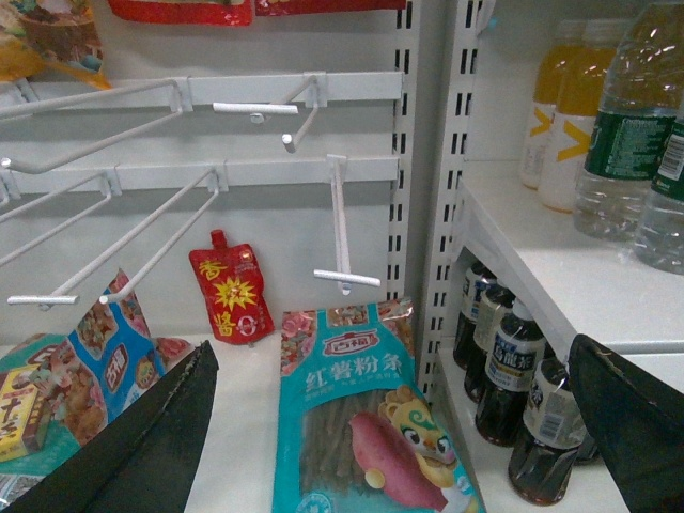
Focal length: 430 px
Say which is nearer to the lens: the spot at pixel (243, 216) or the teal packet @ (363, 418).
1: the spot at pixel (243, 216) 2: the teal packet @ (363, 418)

2

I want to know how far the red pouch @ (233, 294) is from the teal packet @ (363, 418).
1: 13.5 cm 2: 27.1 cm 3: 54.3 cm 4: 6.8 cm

2

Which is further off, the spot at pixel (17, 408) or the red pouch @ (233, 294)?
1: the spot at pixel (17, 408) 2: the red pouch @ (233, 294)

2

